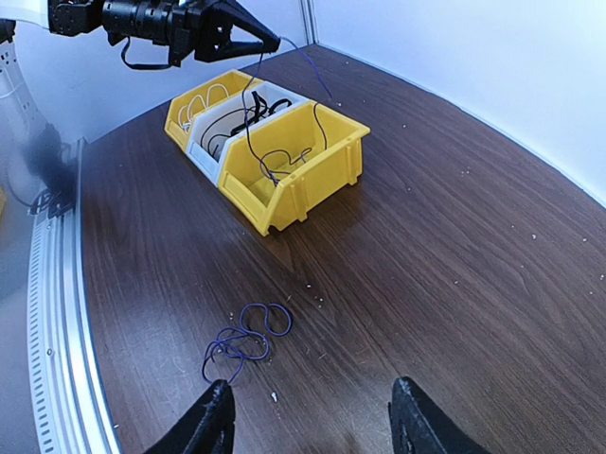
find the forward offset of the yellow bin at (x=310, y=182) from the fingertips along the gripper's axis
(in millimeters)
299
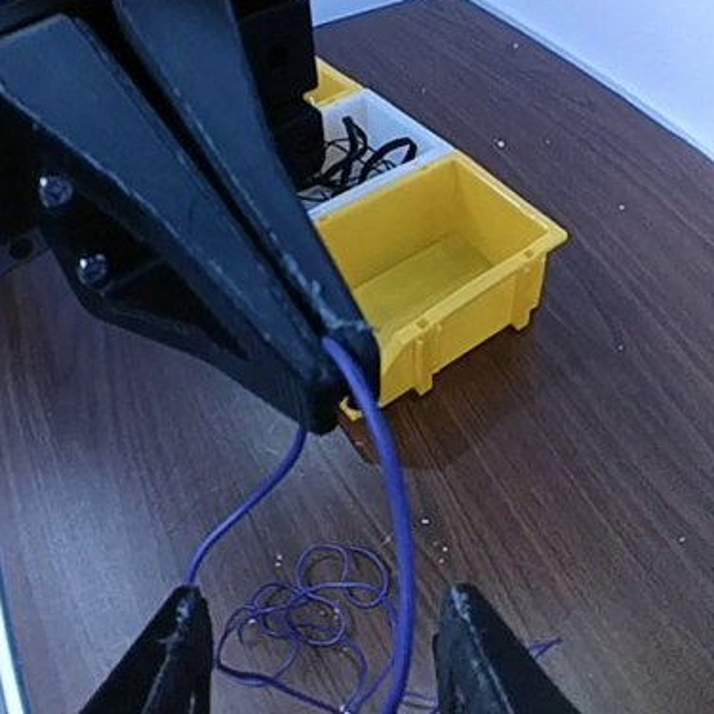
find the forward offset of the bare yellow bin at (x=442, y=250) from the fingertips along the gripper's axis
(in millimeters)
413
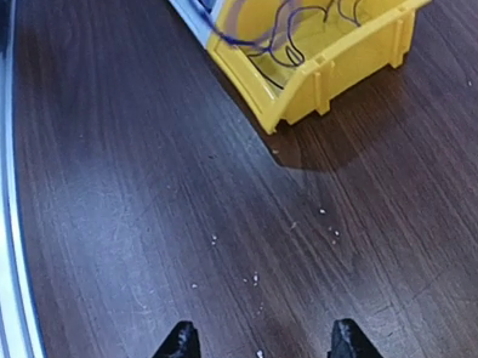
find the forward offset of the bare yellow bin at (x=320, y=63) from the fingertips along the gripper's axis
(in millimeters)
235
